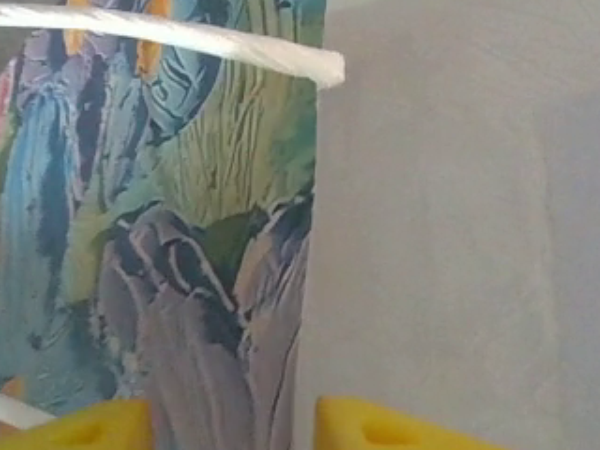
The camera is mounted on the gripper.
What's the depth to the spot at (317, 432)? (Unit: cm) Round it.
9 cm
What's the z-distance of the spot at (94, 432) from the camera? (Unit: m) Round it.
0.08 m
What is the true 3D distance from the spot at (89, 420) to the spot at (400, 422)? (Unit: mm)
35 mm
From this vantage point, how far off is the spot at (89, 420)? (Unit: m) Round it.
0.08 m
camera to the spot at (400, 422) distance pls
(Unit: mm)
85 mm
